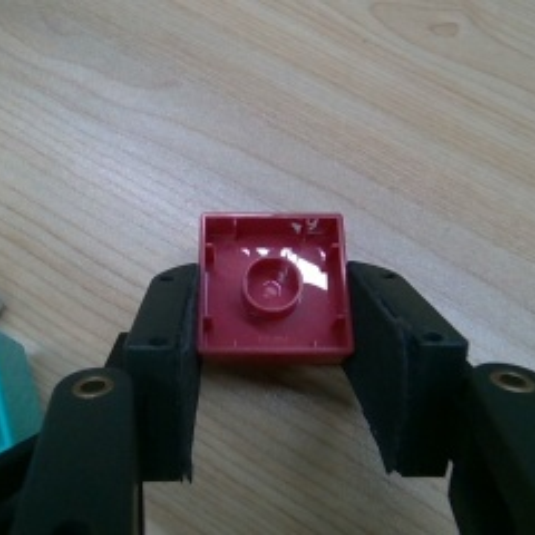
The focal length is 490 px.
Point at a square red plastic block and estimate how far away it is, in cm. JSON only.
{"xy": [273, 257], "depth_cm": 8.9}
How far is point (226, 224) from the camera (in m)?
0.09
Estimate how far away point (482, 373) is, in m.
0.07
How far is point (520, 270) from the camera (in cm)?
11.8
